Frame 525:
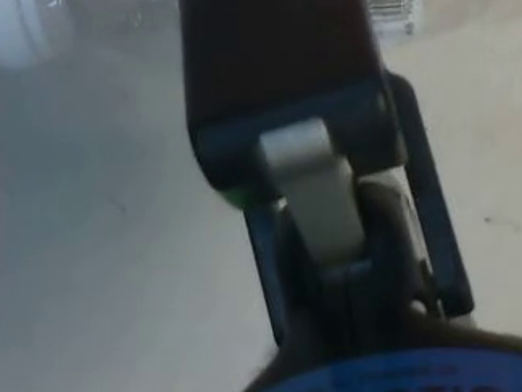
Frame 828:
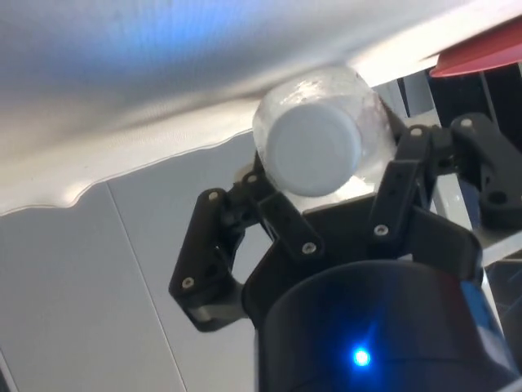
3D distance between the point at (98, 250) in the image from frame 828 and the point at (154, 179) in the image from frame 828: 20.6 cm
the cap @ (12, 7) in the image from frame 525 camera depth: 26.7 cm
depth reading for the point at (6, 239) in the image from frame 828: 112.2 cm
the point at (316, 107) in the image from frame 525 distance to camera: 14.4 cm
